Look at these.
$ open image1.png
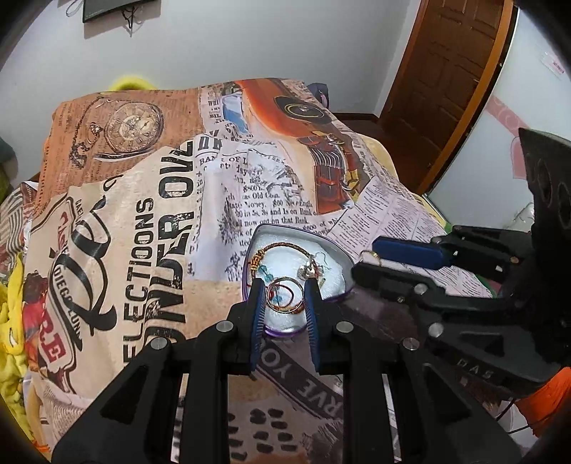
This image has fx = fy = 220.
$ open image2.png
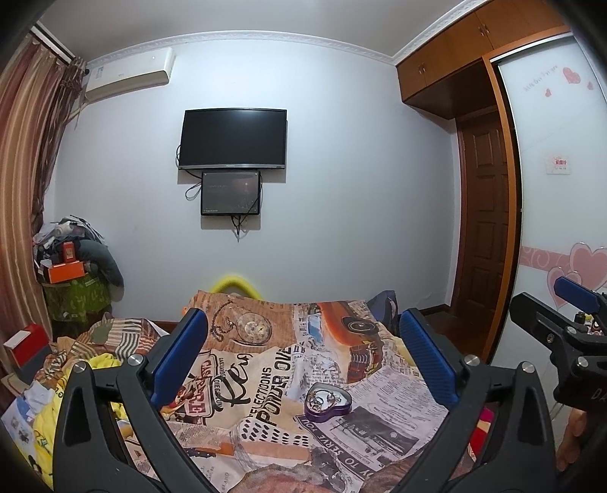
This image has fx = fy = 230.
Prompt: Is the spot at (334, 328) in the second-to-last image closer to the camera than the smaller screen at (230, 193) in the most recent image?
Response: yes

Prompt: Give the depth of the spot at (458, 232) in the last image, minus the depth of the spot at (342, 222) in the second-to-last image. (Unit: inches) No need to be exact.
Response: 67in

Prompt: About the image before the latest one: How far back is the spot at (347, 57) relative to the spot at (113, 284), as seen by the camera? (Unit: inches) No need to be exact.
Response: 42in

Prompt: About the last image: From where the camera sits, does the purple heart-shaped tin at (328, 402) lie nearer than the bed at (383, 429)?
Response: no

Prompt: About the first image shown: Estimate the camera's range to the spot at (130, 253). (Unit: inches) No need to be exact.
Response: 7in

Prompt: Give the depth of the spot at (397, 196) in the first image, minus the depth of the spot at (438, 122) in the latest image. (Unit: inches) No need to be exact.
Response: -60in

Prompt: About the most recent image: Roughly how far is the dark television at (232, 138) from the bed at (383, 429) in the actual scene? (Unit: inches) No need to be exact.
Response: 63in

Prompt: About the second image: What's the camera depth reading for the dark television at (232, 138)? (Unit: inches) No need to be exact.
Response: 54in

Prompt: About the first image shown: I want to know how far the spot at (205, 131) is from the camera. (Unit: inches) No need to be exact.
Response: 15in

